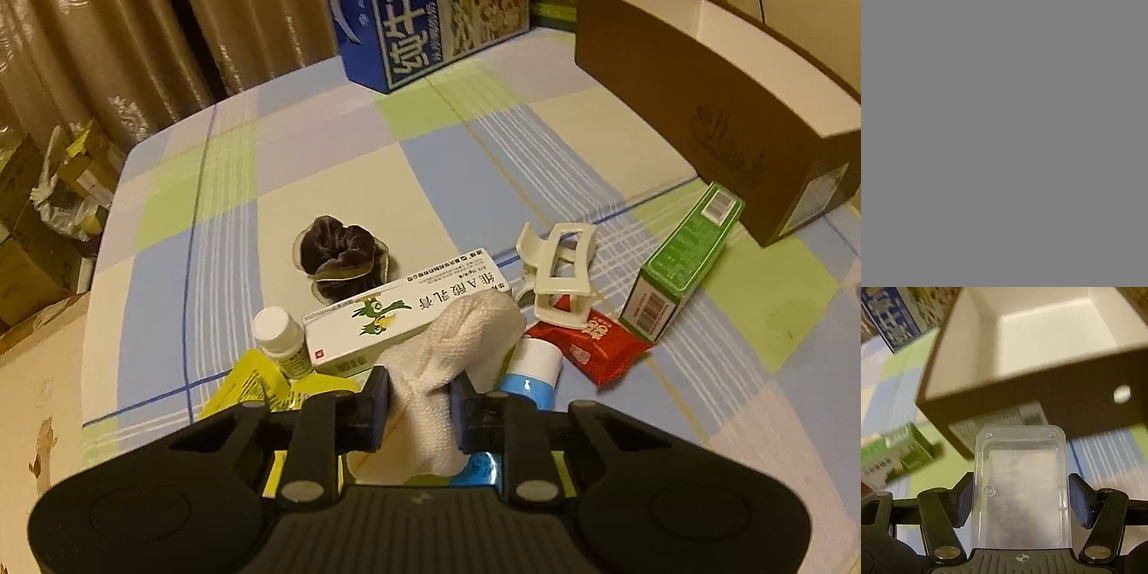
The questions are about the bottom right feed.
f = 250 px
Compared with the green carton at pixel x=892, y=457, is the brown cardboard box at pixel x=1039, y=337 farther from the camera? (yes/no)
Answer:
Yes
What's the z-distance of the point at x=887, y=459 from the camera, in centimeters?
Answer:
~32.2 cm
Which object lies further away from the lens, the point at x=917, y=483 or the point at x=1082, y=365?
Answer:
The point at x=917, y=483
